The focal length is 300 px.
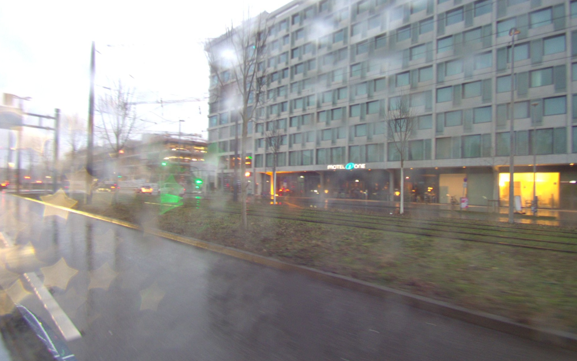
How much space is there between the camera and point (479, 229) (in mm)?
9904

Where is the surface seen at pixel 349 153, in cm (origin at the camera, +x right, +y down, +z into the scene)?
(860, -369, 4294)

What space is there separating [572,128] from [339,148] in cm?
2442

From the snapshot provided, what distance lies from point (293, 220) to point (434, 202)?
29196 millimetres

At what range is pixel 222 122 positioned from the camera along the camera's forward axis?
2673 inches

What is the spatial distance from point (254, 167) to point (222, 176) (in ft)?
28.6

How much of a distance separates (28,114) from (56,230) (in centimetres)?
2118

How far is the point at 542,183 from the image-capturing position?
99.3ft

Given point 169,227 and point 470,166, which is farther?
point 470,166

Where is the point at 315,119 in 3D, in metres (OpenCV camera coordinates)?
(4.17, -9.19, 46.96)

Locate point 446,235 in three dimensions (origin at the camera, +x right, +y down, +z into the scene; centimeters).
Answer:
(440, 147, 852)

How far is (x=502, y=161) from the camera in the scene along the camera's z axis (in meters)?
30.6

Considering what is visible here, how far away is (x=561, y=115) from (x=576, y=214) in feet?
29.9

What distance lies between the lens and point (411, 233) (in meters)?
8.63

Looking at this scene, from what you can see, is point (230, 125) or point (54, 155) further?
point (230, 125)

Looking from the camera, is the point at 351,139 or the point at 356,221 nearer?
the point at 356,221

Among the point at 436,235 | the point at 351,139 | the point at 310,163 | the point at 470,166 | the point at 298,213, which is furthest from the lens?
the point at 310,163

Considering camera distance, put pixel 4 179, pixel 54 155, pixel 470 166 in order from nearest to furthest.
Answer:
pixel 54 155
pixel 470 166
pixel 4 179

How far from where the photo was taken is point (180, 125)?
3451cm

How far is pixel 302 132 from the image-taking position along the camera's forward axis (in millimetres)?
48553

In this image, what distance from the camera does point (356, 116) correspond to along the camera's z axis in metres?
42.6

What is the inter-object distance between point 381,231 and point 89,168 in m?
18.0

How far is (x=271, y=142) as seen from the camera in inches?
921
